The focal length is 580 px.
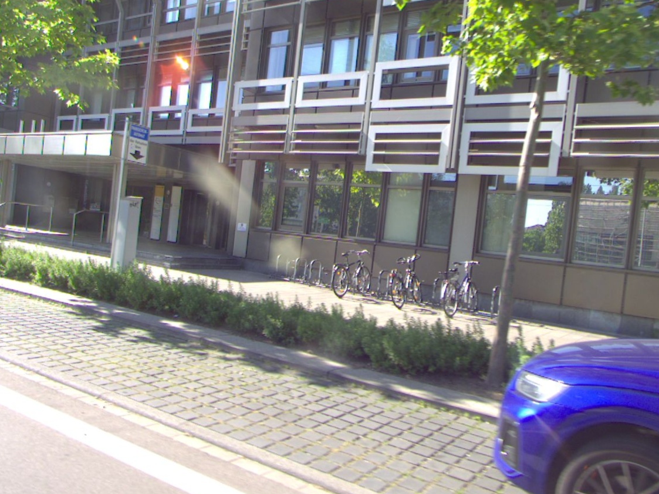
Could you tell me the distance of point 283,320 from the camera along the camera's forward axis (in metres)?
7.80

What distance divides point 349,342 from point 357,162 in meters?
9.42

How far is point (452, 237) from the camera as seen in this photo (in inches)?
560

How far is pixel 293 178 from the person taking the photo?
17742mm

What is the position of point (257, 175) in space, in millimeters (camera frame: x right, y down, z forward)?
(-2243, -2167, 18320)

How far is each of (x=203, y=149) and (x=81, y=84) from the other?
9.85 m

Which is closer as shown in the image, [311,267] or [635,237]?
[635,237]

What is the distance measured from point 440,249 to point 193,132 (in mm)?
11898

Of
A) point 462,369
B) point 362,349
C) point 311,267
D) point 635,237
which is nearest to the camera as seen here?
point 462,369

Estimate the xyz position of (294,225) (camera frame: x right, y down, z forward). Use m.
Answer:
(-1.03, -0.62, 17.66)

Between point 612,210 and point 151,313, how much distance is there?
31.4 ft

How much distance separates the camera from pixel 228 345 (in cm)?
724

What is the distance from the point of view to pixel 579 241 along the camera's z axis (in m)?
12.6

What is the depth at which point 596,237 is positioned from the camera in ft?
40.8

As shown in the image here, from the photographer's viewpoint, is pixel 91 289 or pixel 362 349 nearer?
pixel 362 349

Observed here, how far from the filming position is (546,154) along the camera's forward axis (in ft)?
39.1

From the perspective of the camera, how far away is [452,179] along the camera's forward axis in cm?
1464

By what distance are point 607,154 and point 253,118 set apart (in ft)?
32.1

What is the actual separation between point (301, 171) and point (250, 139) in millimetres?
2164

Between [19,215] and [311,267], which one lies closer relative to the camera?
[311,267]

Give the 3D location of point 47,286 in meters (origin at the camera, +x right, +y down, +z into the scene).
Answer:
(-5.14, 0.71, 10.81)

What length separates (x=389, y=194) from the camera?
1567 centimetres

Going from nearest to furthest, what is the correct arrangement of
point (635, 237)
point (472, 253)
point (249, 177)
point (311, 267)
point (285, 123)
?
point (635, 237) → point (472, 253) → point (311, 267) → point (285, 123) → point (249, 177)
